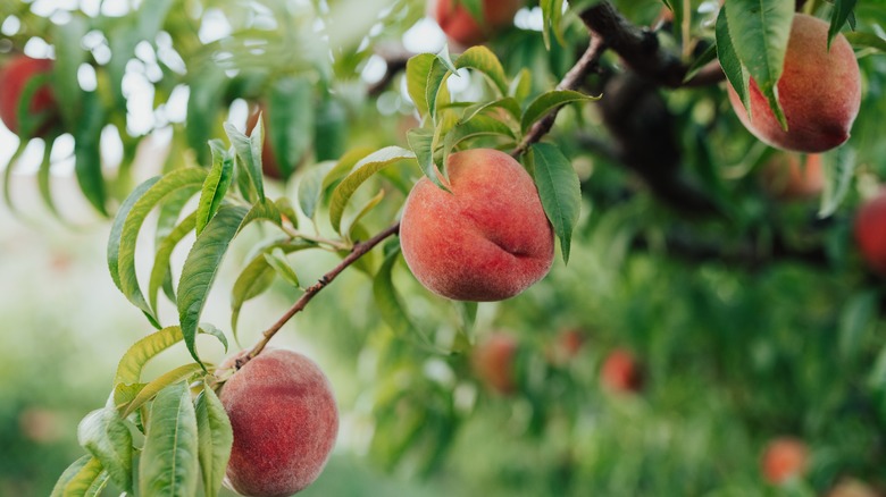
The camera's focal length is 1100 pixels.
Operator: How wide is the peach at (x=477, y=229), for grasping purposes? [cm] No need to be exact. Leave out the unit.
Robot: 7
